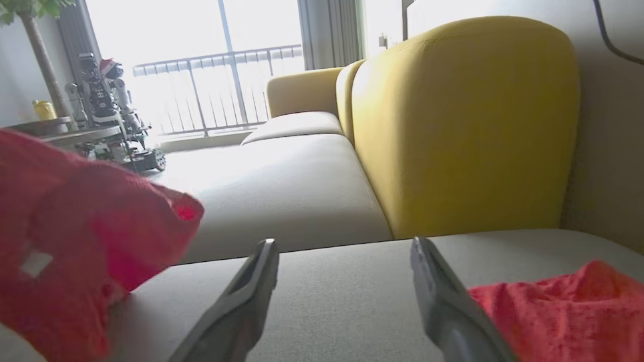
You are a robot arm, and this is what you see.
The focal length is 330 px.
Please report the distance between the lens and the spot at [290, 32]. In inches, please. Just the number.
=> 130.3
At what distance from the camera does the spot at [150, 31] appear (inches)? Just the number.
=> 130.9
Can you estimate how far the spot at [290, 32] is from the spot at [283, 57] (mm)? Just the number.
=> 241
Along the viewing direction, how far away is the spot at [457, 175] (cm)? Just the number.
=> 54.8
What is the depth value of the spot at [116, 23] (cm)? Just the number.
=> 329.3
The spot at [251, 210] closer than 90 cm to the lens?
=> yes
